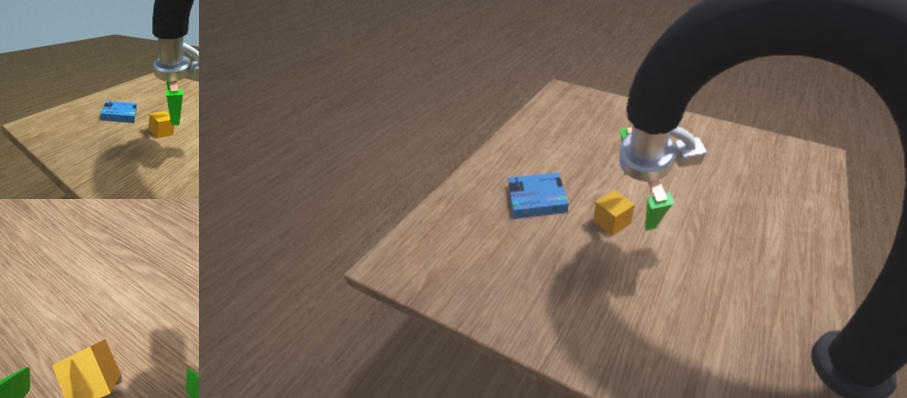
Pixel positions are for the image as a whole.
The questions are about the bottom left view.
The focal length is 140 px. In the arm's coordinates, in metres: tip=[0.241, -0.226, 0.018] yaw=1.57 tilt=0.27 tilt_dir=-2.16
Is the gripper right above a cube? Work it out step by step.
Cube: pixel (87, 375)
Where the gripper would land: (128, 349)
Gap right in the picture ≈ -0.032 m
Gap up in the picture ≈ -0.016 m
Picture right, in the arm's axes = (cos(yaw), sin(yaw)) = (cos(1.57), sin(1.57)) = (0.001, 1.000)
Picture up, in the arm's axes = (-sin(yaw), cos(yaw)) = (-1.000, 0.001)
Move = gap right × picture right + gap up × picture up = -0.032 × (0.001, 1.000) + (-0.016) × (-1.000, 0.001) = (0.016, -0.032) m
Target = tip + move = (0.241, -0.226) + (0.016, -0.032) = (0.257, -0.258) m
Distance to move = √(0.016² + (-0.032)²) = 0.036 m
Lined up (within 0.02 m)? 0.036 ≥ 0.02, so no
